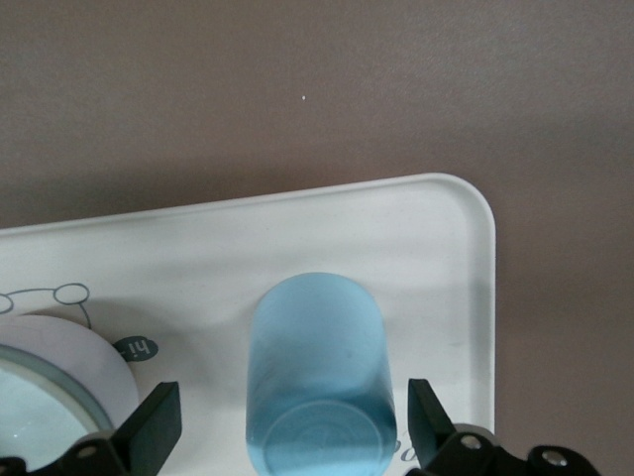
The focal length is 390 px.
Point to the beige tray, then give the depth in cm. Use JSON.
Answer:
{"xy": [396, 223], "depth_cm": 20.1}

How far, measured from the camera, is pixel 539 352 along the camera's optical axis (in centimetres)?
22.9

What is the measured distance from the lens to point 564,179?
0.20 metres

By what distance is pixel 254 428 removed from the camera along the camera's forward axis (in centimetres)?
13.3

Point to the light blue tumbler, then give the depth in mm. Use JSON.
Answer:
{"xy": [317, 382], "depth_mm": 132}

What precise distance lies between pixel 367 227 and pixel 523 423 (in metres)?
0.17

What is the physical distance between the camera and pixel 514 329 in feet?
0.73

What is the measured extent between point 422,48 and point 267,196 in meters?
0.10

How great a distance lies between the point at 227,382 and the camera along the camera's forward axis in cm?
22.3

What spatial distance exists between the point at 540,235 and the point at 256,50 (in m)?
0.17

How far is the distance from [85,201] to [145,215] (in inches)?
1.19

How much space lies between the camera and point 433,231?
20.3 cm

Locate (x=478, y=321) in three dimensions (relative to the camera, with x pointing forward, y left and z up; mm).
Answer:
(219, -91, -45)

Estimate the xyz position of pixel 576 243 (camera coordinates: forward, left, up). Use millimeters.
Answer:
(210, -141, -1)

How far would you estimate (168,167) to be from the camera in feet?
0.62

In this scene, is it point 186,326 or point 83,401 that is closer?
point 83,401

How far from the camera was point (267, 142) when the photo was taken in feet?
0.62

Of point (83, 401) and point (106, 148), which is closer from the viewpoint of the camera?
point (83, 401)
